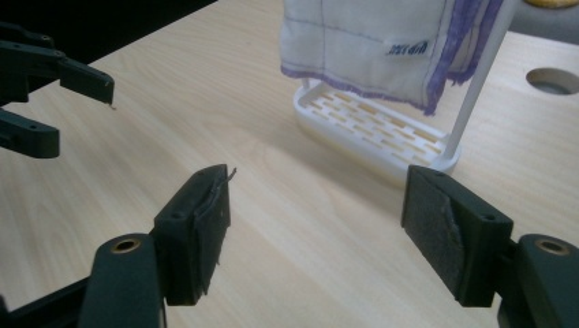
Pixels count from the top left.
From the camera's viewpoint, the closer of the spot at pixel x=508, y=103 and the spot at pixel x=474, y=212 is the spot at pixel x=474, y=212.
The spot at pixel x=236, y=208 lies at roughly 260mm from the camera.
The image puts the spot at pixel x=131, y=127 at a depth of 349mm.
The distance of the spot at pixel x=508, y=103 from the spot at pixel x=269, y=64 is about 278mm.
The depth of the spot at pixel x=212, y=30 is 488mm.
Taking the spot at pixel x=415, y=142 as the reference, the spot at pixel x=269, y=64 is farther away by 135mm.
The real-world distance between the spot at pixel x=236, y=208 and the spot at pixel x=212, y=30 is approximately 354mm.
